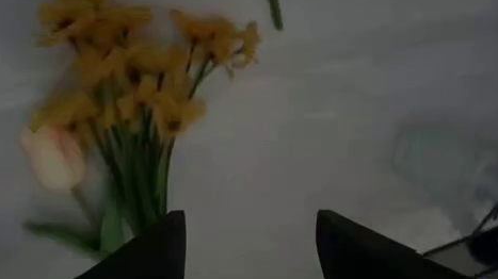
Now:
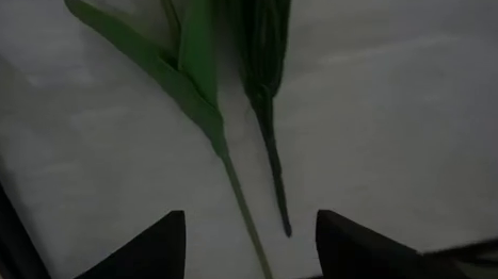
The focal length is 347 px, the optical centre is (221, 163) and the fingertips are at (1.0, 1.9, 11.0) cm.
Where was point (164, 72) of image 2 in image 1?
[90, 252]
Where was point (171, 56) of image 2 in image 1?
[93, 242]
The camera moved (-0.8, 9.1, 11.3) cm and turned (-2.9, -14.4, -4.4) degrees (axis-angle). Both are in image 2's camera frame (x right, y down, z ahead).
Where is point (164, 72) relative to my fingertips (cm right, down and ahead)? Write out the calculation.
Match in image 1: (90, 252)
Lens distortion: small
With the camera's turn undone = (90, 252) rotated by (2.9, 14.4, 4.4) degrees = (178, 222)
Shift in y = 222 - 72 = 150 px
Pixels from centre = 222 - 163 = 59 px
Depth = (focal length · move down - pixels from centre · move ahead) / shift = (347 · 9.1 - 59 · 11.3) / 150 = (3157.7 - 666.7) / 150 = 2491 / 150 = 16.6 cm
Right of the camera = (x - centre x) · depth / focal length = (164 - 221) · 16.6 / 347 = -2.7 cm
Down from the camera = (y - centre y) · depth / focal length = (72 - 163) · 16.6 / 347 = -4.4 cm
Offset = (right, down, depth) - fingertips = (-2.7, -4.4, 16.6) - (1.0, 1.9, 11.0) = (-3.7, -6.3, 5.6) cm
Would closing now pinch that exact spot? no
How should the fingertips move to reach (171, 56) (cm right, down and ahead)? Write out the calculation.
Match in image 1: (93, 242)
Lens distortion: small
With the camera's turn undone = (93, 242) rotated by (2.9, 14.4, 4.4) degrees = (182, 213)
Shift in y = 213 - 56 = 157 px
Pixels from centre = 213 - 163 = 50 px
Depth = (focal length · move down - pixels from centre · move ahead) / shift = (347 · 9.1 - 50 · 11.3) / 157 = (3157.7 - 565) / 157 = 2592.7 / 157 = 16.5 cm
Right of the camera = (x - centre x) · depth / focal length = (171 - 221) · 16.5 / 347 = -2.4 cm
Down from the camera = (y - centre y) · depth / focal length = (56 - 163) · 16.5 / 347 = -5.1 cm
Offset = (right, down, depth) - fingertips = (-2.4, -5.1, 16.5) - (1.0, 1.9, 11.0) = (-3.4, -7.0, 5.5) cm
Would closing now pinch that exact spot? no
